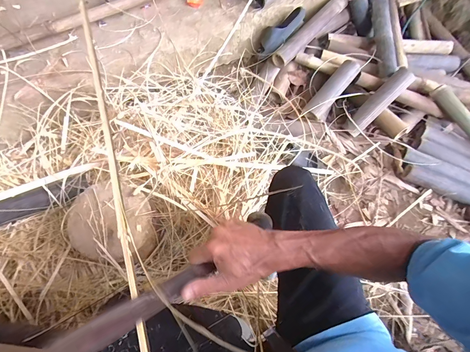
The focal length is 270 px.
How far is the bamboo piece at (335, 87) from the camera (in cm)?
115.3
